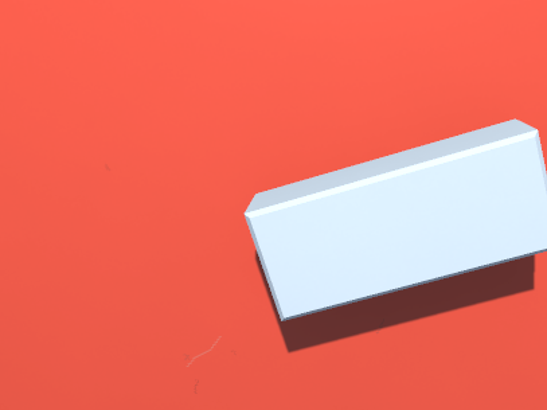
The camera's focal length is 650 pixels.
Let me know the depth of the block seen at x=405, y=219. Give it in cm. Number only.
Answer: 14.4
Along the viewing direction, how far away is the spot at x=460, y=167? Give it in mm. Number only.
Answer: 139
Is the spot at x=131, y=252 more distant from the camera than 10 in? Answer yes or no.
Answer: No
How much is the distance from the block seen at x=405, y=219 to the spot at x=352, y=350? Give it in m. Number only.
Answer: 0.050
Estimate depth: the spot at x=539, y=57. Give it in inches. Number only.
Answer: 6.0
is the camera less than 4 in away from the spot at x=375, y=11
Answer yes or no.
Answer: No
